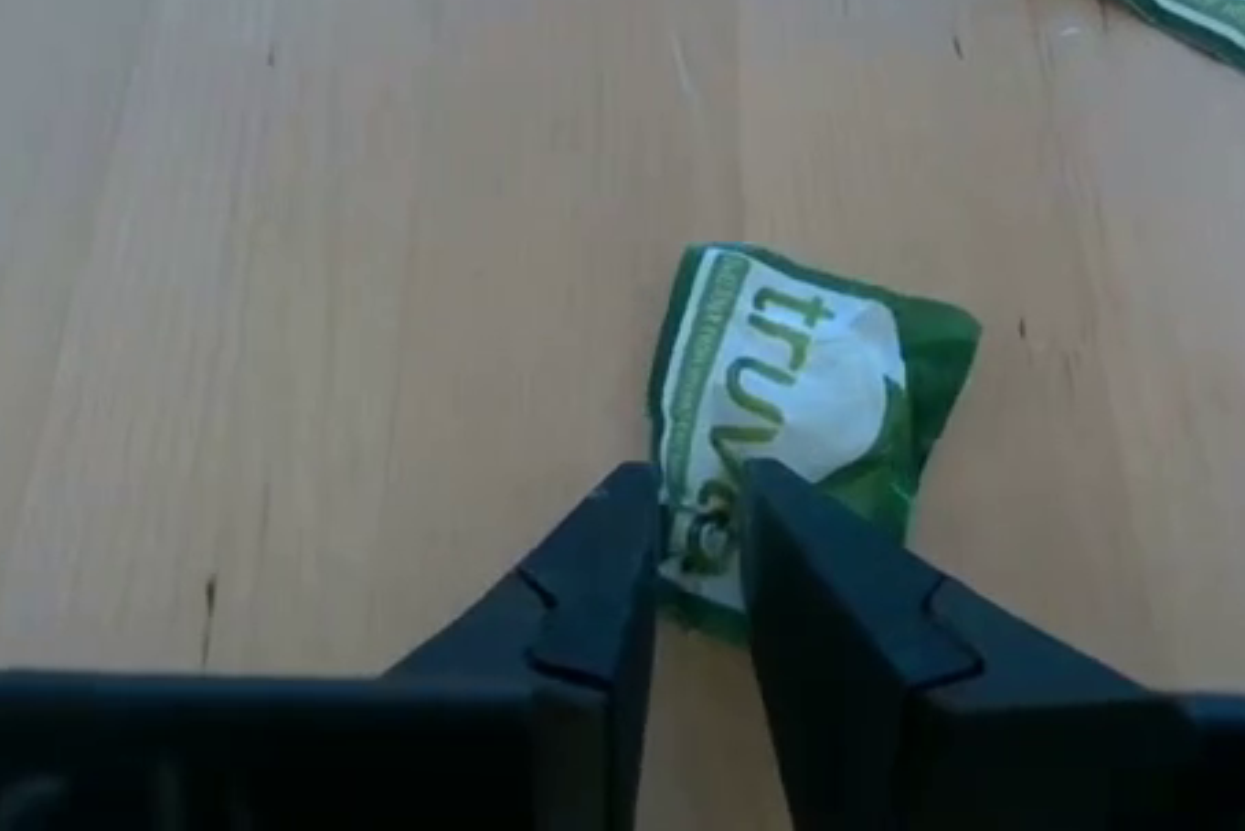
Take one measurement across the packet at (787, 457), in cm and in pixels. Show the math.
Physical span: about 3.3 cm
Endpoints: (651, 417), (916, 495)
Span in pixels = sqrt((916 - 651)^2 + (495 - 417)^2) = 276 px
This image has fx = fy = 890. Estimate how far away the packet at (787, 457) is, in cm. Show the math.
Depth = focal length * physical span / span in pixels = 890 * 3.3 / 276 = 10.6 cm
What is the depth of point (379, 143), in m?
0.126
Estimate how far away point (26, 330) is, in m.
0.117
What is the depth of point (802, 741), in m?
0.080
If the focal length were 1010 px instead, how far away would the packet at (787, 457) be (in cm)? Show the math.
Depth = focal length * physical span / span in pixels = 1010 * 3.3 / 276 = 12.1 cm
